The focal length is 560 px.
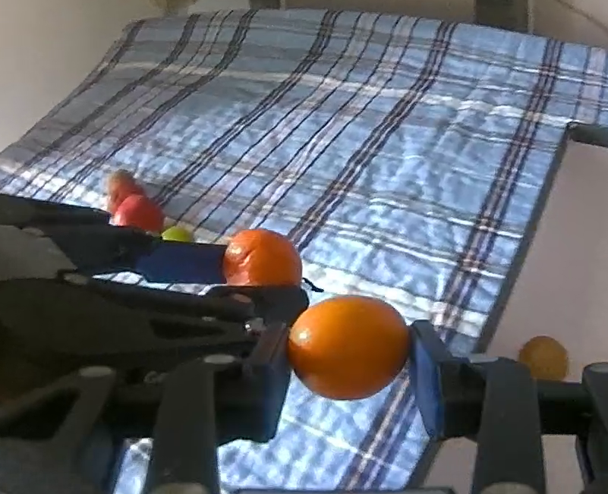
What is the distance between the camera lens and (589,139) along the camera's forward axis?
1.063ft

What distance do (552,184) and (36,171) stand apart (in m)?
0.441

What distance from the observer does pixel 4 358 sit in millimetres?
121

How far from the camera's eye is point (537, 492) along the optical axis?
0.057m

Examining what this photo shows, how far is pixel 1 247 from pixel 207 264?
102 mm

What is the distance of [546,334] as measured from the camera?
0.253 metres

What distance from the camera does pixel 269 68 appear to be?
1.813 ft

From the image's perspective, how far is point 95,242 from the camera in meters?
0.213

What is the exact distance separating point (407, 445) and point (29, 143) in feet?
1.633

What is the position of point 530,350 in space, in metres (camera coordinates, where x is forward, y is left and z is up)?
(0.230, -0.098, -0.047)

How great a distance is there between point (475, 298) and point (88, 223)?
0.195 meters

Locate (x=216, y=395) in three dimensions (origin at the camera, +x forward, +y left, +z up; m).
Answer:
(0.093, 0.015, -0.025)

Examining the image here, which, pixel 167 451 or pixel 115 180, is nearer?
pixel 167 451

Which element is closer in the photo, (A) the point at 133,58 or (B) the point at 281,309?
(B) the point at 281,309

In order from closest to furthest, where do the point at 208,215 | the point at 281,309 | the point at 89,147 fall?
the point at 281,309 → the point at 208,215 → the point at 89,147

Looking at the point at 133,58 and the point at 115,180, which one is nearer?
the point at 115,180

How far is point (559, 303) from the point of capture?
10.49 inches

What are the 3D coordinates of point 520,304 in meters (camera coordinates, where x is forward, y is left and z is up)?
(0.254, -0.102, -0.029)

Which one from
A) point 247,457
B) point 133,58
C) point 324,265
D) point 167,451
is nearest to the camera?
point 167,451

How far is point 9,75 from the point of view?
64.8cm

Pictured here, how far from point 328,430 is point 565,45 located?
41.5 cm

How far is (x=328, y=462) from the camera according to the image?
0.745 ft

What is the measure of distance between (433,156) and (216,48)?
33.1cm
